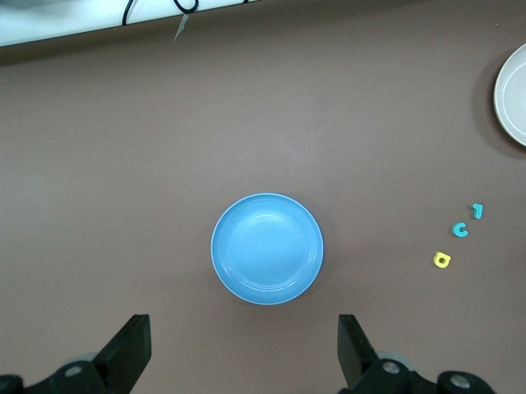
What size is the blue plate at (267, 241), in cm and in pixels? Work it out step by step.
Real size: about 19.6 cm
Edge pixels: (267, 193), (267, 304)
Size in the image = 304 - 193 = 111 px
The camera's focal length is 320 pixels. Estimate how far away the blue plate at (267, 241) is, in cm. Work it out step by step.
Depth = focal length * real size / size in the image = 320 * 19.6 / 111 = 56.5 cm
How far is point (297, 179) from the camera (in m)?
0.577
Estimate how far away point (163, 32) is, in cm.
58.5
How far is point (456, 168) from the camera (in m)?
0.564
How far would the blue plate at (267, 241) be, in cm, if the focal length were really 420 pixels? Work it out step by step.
Depth = focal length * real size / size in the image = 420 * 19.6 / 111 = 74.2 cm
